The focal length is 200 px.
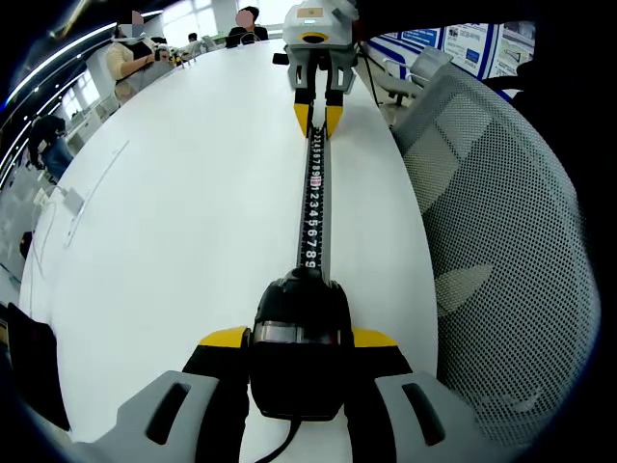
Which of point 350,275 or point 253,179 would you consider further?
point 253,179

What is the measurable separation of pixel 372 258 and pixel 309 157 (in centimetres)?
14.5

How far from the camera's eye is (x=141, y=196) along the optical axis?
232 mm

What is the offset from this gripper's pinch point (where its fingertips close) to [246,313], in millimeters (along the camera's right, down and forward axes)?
(-52, 7, 43)

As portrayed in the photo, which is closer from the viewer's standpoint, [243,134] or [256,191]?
[256,191]

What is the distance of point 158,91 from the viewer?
56.3cm

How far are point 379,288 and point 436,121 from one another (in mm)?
244

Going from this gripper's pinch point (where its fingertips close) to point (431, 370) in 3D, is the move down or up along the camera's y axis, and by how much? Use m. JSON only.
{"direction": "down", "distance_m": 0.063}

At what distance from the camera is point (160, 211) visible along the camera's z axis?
8.42 inches

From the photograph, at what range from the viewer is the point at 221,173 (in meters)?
0.239

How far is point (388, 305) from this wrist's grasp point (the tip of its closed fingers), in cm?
8.1

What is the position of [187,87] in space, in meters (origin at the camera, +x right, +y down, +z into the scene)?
(-0.412, -0.520, 0.489)

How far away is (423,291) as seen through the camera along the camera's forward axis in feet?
0.534

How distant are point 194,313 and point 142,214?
16.7 cm

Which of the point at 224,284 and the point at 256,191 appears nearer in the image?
the point at 224,284

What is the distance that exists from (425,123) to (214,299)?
0.345 m

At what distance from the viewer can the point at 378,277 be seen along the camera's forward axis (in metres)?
0.172

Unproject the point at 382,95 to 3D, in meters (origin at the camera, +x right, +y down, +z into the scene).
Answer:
(0.806, -1.451, 1.645)

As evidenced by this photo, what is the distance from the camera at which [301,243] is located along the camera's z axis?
0.618 ft

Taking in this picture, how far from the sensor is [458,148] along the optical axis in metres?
0.180

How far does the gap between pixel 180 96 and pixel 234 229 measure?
580 millimetres

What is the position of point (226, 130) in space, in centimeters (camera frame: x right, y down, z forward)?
(-13.1, -17.4, 29.2)

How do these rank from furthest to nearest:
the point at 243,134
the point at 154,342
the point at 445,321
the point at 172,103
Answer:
1. the point at 172,103
2. the point at 243,134
3. the point at 445,321
4. the point at 154,342

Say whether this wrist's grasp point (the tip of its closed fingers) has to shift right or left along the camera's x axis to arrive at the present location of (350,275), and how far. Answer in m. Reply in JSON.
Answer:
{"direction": "right", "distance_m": 0.037}

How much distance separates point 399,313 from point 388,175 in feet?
0.535

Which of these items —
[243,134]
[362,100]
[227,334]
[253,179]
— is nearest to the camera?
[227,334]

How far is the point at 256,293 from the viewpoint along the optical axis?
16.7cm
